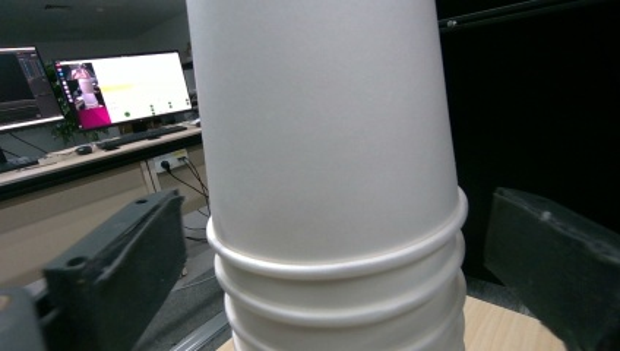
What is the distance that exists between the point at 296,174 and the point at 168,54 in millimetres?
1968

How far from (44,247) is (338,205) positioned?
4.928 ft

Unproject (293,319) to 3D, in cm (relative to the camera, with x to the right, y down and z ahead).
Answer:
(-0.4, 3.3, 7.3)

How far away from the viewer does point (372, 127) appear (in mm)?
66

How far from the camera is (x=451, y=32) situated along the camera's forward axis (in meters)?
0.909

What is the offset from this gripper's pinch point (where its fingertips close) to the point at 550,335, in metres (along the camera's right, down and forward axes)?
(0.267, 0.177, 0.249)

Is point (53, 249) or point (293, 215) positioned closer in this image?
point (293, 215)

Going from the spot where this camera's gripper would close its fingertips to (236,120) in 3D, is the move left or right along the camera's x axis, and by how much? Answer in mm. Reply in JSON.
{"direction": "left", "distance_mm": 26}

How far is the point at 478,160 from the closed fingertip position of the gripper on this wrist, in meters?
0.939

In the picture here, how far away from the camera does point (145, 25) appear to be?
5.188 metres

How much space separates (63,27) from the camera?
4.744m

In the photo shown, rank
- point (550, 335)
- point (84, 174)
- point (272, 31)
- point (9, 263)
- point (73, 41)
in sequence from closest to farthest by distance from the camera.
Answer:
point (272, 31) < point (550, 335) < point (84, 174) < point (9, 263) < point (73, 41)

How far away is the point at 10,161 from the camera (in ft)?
4.714

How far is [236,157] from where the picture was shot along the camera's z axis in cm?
7.3

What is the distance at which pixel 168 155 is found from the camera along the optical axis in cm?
148.9

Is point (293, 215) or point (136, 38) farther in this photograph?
point (136, 38)

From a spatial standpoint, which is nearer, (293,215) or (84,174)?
(293,215)

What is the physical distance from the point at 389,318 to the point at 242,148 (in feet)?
0.169

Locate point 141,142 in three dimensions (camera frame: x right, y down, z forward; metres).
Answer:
(-0.671, -0.132, 1.252)

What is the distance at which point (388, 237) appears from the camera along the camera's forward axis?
71 mm

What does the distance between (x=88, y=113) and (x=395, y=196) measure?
1.927 metres

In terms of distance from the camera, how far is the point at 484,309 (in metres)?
0.408

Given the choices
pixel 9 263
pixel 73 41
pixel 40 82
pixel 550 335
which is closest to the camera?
pixel 550 335

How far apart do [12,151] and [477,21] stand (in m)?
2.093

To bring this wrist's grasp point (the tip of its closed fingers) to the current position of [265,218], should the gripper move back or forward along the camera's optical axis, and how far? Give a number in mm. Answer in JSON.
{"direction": "back", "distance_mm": 41}

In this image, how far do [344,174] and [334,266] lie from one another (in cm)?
2.0

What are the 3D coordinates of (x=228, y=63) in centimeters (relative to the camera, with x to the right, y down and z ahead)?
(-1.8, -2.4, 6.8)
